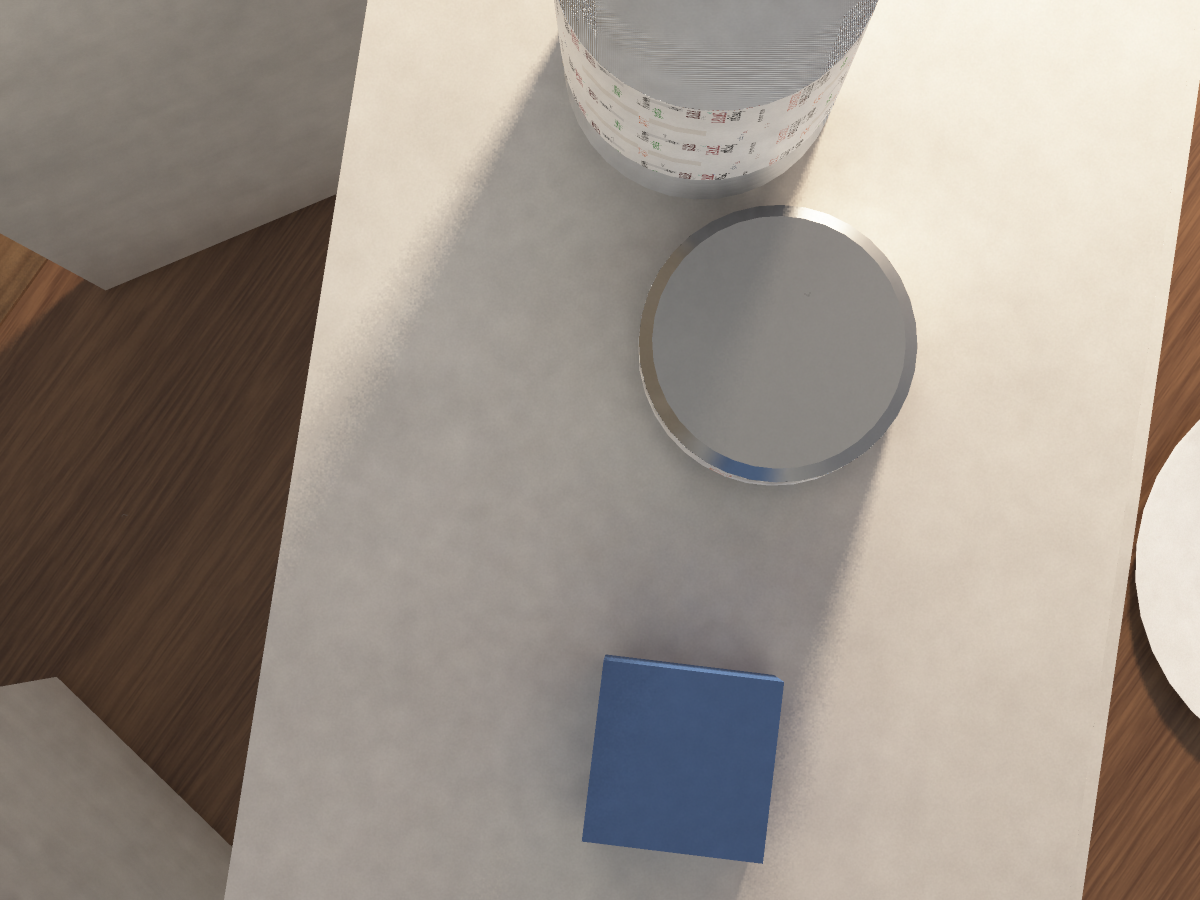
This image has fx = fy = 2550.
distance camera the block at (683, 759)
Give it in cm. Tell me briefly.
Roughly 75.0 centimeters from the viewpoint.
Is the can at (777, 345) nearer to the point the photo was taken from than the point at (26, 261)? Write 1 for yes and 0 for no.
1
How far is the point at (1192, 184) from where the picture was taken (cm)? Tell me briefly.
Approximately 142.1 centimeters.
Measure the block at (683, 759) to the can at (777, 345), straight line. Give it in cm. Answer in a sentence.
It's about 12.8 centimeters.
